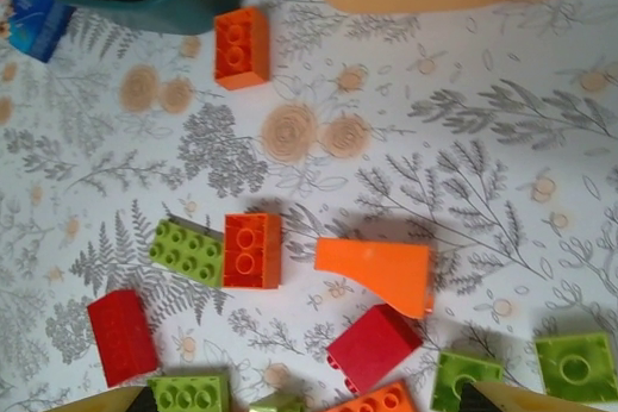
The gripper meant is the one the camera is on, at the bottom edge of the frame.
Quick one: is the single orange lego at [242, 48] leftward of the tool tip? yes
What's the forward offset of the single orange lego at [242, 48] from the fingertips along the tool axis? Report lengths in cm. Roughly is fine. Around 27 centimetres forward.
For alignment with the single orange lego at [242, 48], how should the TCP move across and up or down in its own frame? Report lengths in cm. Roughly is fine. It's 4 centimetres left and 5 centimetres up.
